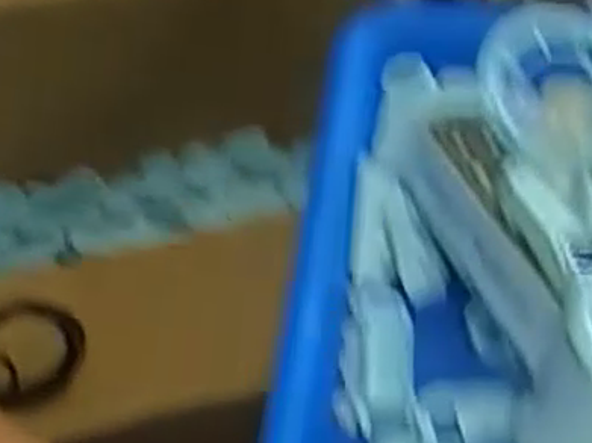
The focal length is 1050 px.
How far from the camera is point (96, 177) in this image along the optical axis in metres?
0.917

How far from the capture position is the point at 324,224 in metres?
0.363

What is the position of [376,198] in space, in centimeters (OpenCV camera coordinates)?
(2.8, -0.8, 36.5)

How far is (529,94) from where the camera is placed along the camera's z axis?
1.314 ft

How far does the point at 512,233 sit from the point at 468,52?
113 millimetres

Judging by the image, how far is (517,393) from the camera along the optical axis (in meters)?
0.323

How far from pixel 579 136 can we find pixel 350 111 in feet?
0.287

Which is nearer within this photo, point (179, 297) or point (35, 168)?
point (179, 297)

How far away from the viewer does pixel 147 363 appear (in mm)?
784

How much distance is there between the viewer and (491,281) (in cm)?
33.2

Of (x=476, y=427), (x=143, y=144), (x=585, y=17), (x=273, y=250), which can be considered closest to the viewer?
(x=476, y=427)

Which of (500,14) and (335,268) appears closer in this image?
(335,268)

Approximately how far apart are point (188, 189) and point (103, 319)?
0.604 feet

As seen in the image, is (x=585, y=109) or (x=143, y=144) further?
(x=143, y=144)

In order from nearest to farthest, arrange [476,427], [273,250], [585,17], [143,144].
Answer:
1. [476,427]
2. [585,17]
3. [273,250]
4. [143,144]

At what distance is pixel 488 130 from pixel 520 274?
57 mm

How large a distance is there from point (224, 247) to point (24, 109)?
0.234 m

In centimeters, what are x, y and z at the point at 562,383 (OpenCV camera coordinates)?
(8.1, 4.9, 31.3)

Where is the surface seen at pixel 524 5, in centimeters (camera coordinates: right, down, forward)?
(8.8, -8.4, 39.9)

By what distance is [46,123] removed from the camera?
0.886 metres

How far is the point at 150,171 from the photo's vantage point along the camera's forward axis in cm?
92.0

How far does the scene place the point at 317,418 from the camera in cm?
33.5

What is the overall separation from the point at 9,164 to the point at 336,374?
0.631 m
